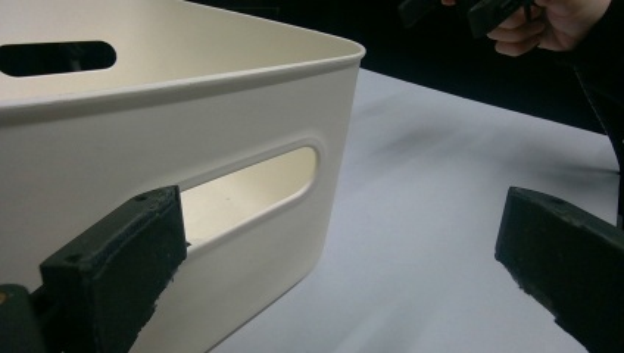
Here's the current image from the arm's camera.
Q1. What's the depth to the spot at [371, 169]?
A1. I'd estimate 35.5cm.

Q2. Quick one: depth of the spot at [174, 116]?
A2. 9.6cm or so.

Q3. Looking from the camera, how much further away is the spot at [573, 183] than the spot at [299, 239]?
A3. About 18.4cm further away.

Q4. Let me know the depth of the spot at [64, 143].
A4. The depth is 7.9cm.

